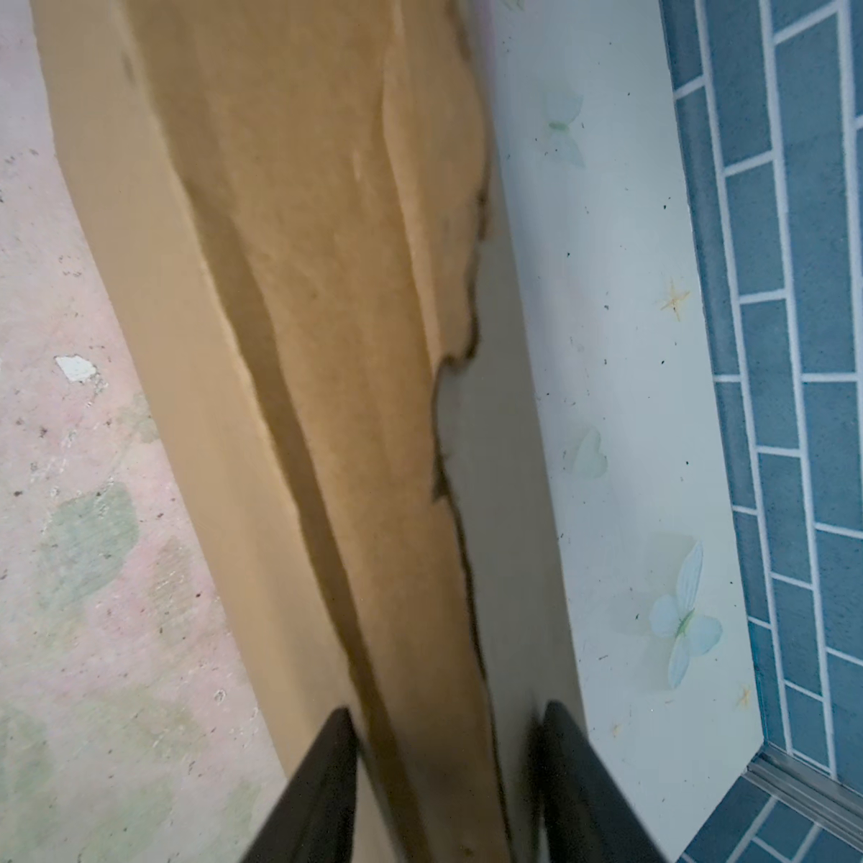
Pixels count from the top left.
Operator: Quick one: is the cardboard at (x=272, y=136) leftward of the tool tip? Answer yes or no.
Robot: yes
